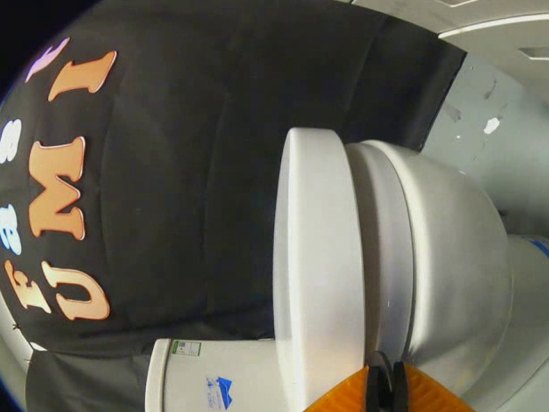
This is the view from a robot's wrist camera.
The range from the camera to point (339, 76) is 34 inches.
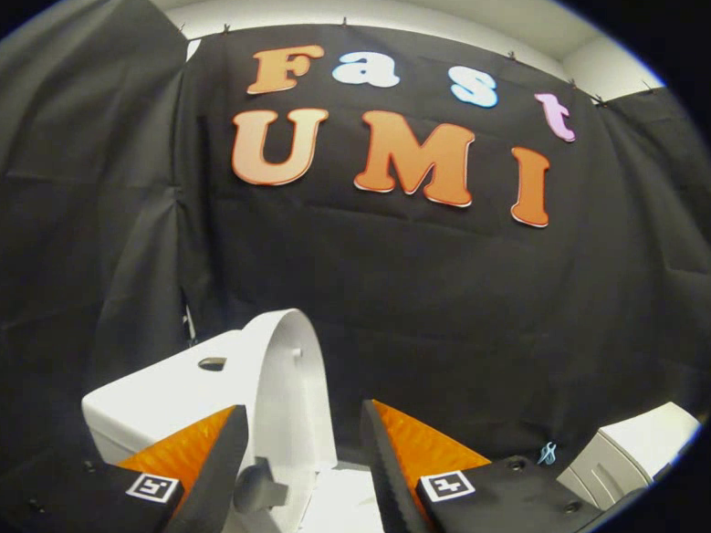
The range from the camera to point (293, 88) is 39 inches.
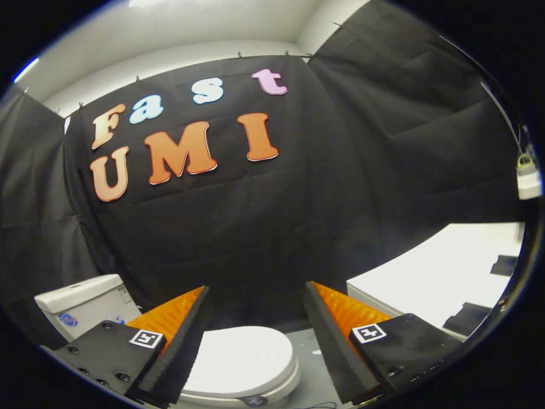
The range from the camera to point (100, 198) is 36 inches.
